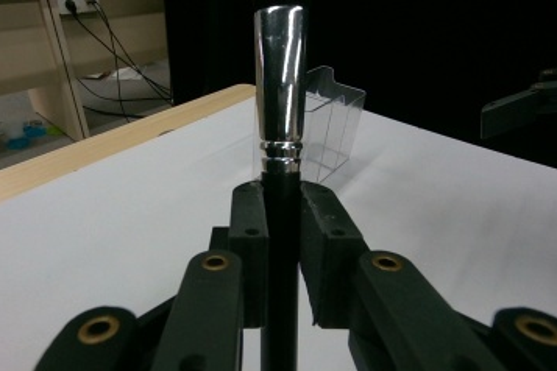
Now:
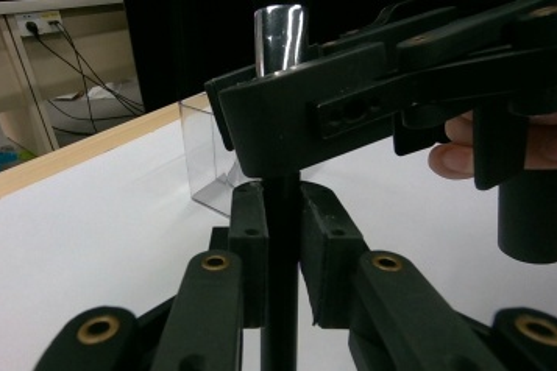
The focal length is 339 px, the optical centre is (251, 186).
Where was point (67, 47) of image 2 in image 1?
[103, 27]
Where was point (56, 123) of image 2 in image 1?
[85, 102]
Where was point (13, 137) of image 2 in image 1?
[42, 113]
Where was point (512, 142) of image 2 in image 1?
out of view
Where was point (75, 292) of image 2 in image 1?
[161, 257]
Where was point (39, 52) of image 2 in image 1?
[75, 30]
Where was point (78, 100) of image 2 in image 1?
[104, 80]
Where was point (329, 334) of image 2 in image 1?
hidden
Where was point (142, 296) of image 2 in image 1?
hidden
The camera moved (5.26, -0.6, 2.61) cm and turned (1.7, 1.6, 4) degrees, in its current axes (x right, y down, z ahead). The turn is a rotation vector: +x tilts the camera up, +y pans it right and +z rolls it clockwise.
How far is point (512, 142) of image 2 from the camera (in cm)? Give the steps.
In image 1: out of view, so can't triangulate
Estimated depth ≈ 11.6 cm
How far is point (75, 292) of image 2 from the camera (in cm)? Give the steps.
In image 1: (161, 257)
Lens distortion: small
With the camera's turn undone = (161, 257) rotated by (-1.7, -1.6, -4) degrees = (156, 275)
Shift in x = 156 - 75 = 81 px
Pixels from centre = 156 - 251 = -95 px
Depth = (focal length * move right - pixels from centre * move ahead) / shift = (339 * 5.26 - (-95) * 2.61) / 81 = (1783.14 - (-247.95)) / 81 = 2031.09 / 81 = 25.1 cm
